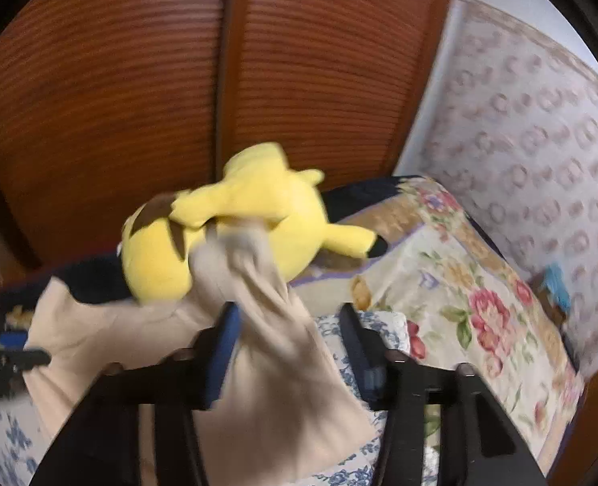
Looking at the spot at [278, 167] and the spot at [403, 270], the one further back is the spot at [403, 270].
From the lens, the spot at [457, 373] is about 0.07 m away.
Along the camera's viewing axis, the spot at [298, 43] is 0.45 m out.
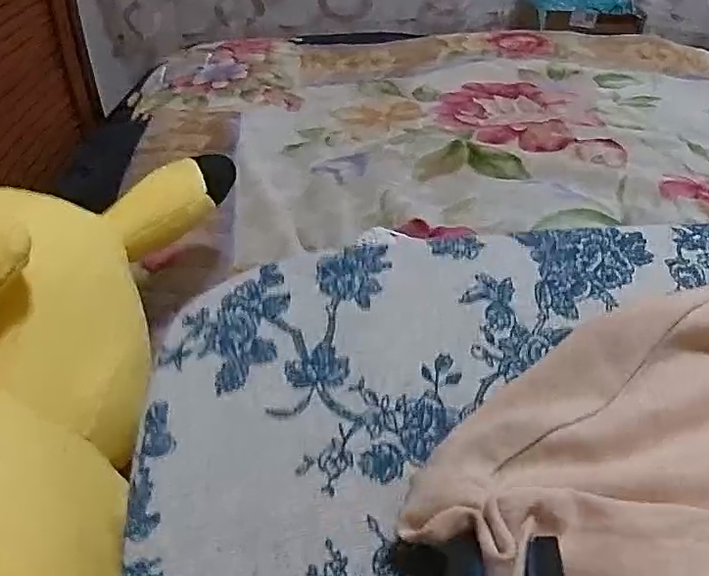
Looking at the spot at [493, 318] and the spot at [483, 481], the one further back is the spot at [493, 318].
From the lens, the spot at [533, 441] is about 0.13 m away.
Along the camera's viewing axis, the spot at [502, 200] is 0.69 m out.
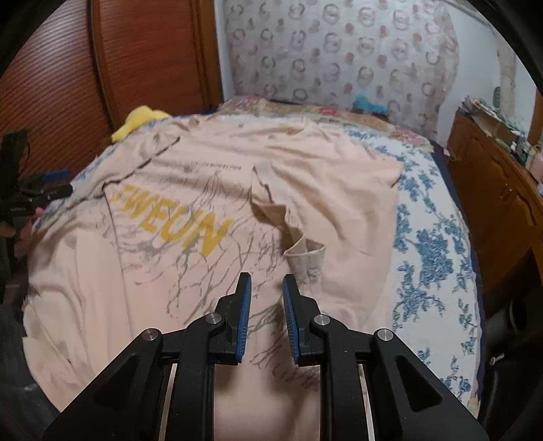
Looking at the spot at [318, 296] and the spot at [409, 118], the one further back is the spot at [409, 118].
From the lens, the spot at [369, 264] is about 0.15 m away.
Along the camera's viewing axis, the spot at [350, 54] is 1.28 m out.
